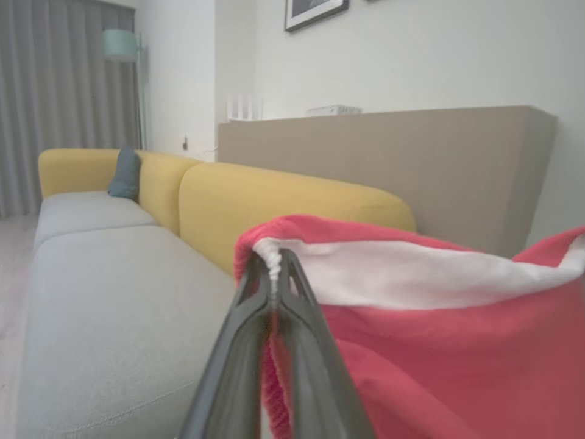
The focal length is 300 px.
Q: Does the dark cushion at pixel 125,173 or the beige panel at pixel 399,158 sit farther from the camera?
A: The dark cushion is the more distant one.
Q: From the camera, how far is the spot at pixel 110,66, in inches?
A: 119.3 inches.
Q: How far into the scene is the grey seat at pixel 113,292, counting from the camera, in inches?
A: The camera is 30.0 inches from the grey seat at pixel 113,292.
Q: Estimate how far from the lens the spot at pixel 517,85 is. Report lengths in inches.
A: Close to 35.8 inches.
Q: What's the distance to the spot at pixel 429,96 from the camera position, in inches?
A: The spot at pixel 429,96 sits about 43.8 inches away.
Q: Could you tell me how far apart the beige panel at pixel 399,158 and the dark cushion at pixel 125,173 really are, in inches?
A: It comes to 77.0 inches.
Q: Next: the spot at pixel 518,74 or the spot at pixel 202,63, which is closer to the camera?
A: The spot at pixel 518,74.
